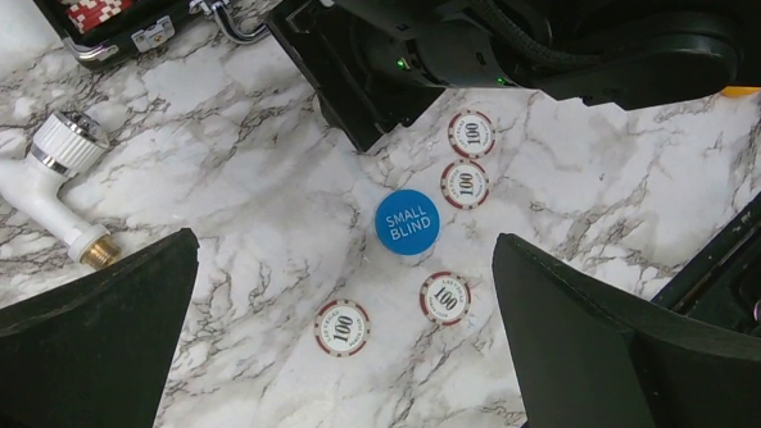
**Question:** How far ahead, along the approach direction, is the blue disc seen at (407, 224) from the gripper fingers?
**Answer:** That'd be 14.0 cm.

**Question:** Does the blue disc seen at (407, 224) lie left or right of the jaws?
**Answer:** Right, that's it.

